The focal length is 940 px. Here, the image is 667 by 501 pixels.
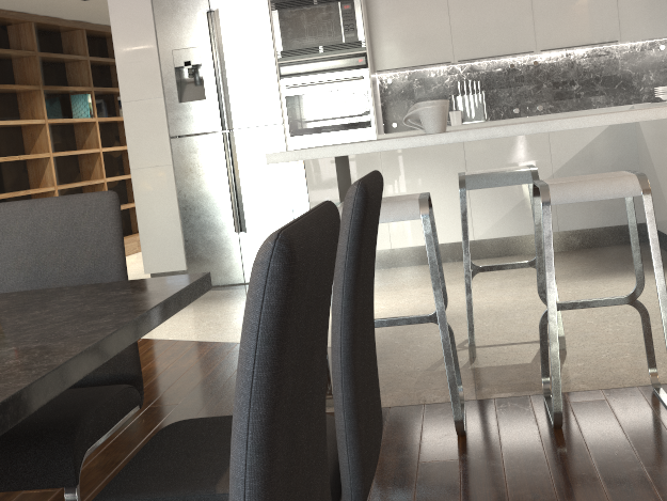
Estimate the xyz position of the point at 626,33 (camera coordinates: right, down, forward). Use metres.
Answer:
(2.16, -1.59, 6.77)

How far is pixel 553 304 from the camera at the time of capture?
3.02 meters

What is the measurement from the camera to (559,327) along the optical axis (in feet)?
13.2

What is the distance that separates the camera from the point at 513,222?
268 inches

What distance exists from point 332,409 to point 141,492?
2.07 metres

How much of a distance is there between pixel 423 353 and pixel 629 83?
380 centimetres

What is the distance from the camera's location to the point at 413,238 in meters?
6.93

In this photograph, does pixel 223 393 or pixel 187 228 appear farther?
pixel 187 228

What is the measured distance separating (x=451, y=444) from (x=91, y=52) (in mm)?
8325

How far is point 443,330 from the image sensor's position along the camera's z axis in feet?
10.1

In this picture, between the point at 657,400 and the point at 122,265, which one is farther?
the point at 657,400

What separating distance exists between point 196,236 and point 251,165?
69cm

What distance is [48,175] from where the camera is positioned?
8993 millimetres

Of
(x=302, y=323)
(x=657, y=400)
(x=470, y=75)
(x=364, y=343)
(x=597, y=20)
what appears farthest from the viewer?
(x=470, y=75)

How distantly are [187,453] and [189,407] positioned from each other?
2.19m

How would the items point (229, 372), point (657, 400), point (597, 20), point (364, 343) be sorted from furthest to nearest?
point (597, 20) → point (229, 372) → point (657, 400) → point (364, 343)

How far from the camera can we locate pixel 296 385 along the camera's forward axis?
91cm

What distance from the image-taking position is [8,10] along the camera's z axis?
8461mm

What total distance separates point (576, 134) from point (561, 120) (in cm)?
345

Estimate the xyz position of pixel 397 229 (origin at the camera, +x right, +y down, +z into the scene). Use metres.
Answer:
(0.47, -0.16, 6.93)

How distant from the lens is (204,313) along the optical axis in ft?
19.9

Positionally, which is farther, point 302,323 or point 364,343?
point 364,343

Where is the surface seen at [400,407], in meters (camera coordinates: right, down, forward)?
(0.25, 0.59, 3.55)
